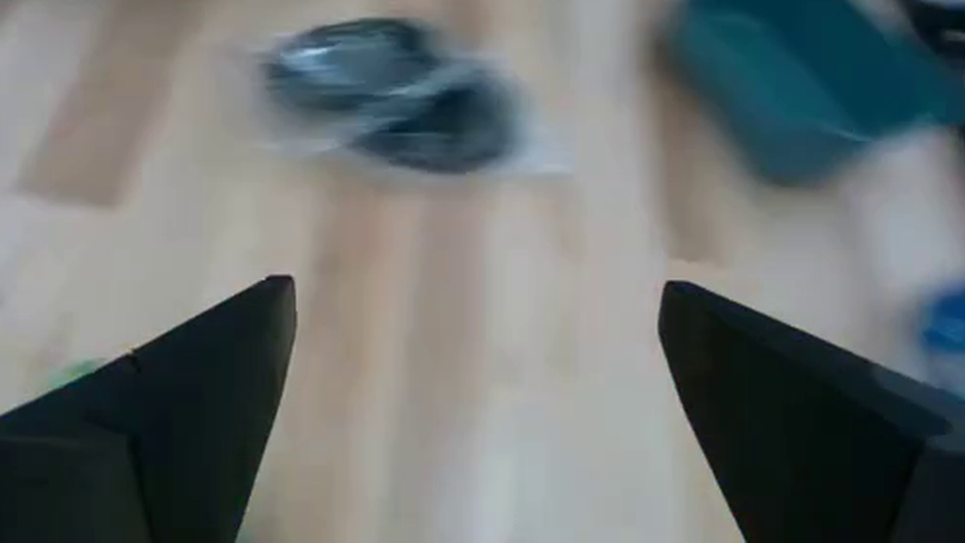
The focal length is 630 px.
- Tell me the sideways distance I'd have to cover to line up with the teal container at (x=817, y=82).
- With respect to the gripper tips, the lateral displacement of the teal container at (x=817, y=82) is 24.6 centimetres right.
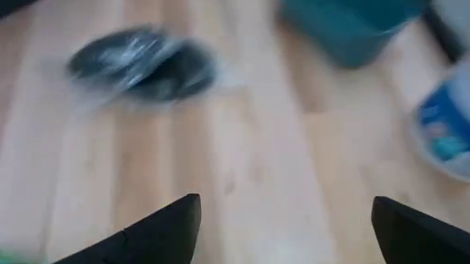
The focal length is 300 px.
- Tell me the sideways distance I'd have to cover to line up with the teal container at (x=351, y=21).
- With respect to the gripper tips, the lateral displacement of the teal container at (x=351, y=21) is 11.2 centimetres right.
